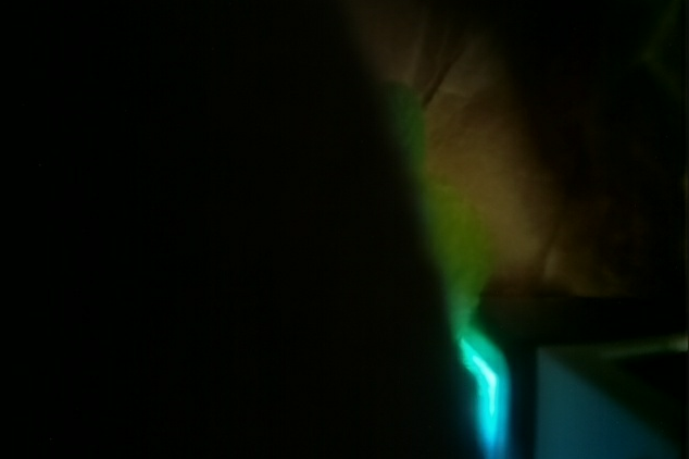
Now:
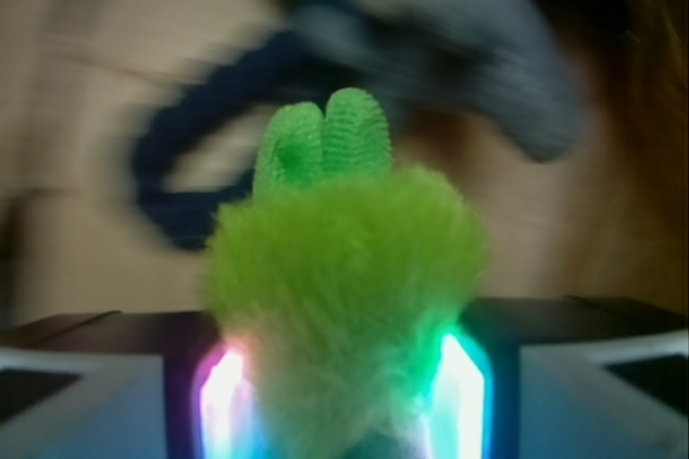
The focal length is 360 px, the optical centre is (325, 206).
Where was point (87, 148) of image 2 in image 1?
out of view
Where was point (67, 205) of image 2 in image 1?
out of view
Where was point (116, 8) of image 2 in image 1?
out of view
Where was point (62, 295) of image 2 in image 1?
out of view
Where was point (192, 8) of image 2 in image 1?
out of view
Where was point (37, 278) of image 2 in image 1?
out of view
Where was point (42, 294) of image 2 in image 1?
out of view
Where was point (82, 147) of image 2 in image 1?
out of view
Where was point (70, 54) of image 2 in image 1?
out of view
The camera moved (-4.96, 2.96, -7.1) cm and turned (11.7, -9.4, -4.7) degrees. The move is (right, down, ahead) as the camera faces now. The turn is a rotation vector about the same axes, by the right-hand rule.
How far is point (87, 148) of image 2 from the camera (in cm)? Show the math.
Match in image 1: out of view, so can't triangulate
Depth ≈ 10.7 cm
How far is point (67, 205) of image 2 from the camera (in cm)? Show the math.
Match in image 1: out of view, so can't triangulate
Depth ≈ 10.8 cm
